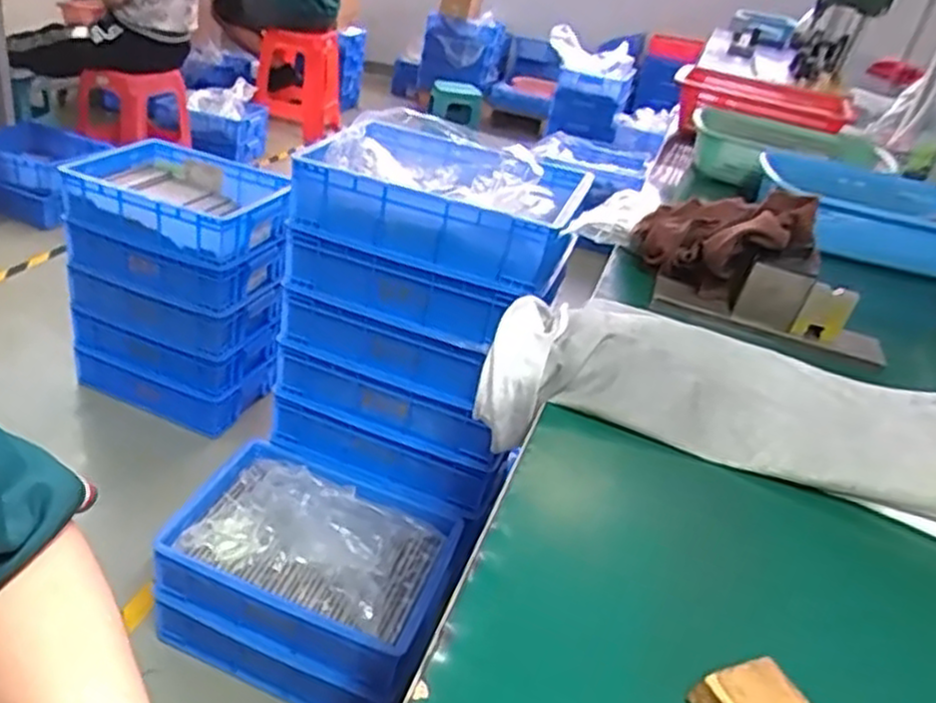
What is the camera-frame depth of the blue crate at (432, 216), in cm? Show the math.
Edge pixels: (291, 158), (574, 237)
True span parallel to the image plane ≈ 44.6 cm
Span in pixels = √((574 − 291)² + (237 − 158)²) = 294 px
Focal length ≈ 750 px
Distance from the camera = focal length × true span / span in pixels = 750 × 44.6 / 294 = 113.8 cm
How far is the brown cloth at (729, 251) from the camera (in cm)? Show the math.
Edge pixels: (630, 244), (814, 226)
True span parallel to the image plane ≈ 18.4 cm
Span in pixels = √((814 − 630)² + (244 − 226)²) = 185 px
Distance from the camera = focal length × true span / span in pixels = 750 × 18.4 / 185 = 74.6 cm
